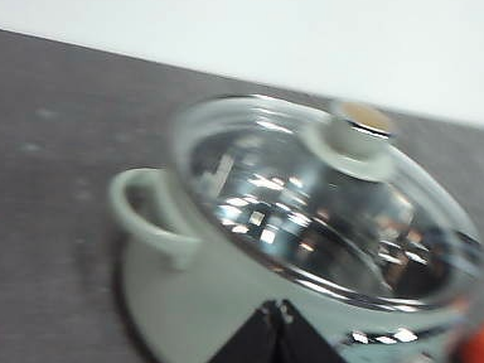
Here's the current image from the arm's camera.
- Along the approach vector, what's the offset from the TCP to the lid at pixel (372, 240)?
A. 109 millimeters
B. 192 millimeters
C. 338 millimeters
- C
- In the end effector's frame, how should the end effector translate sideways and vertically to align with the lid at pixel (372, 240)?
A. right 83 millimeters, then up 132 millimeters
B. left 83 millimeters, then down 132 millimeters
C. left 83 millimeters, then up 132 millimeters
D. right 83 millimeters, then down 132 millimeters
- D
